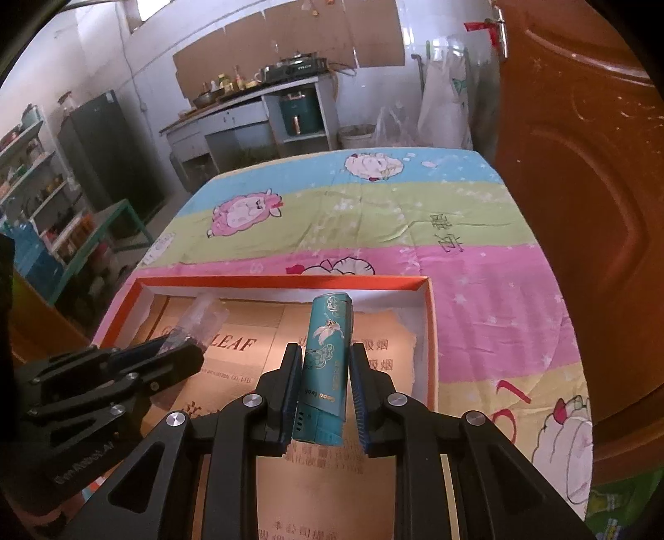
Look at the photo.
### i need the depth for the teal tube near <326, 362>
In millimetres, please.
~117 mm

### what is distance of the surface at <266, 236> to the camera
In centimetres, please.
~28.1 cm

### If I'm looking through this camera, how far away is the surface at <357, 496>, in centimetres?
~10.8 cm

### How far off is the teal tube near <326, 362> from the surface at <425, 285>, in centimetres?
~8.5 cm

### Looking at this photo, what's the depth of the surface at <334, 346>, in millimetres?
~121 mm

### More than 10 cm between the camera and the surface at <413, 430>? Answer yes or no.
no

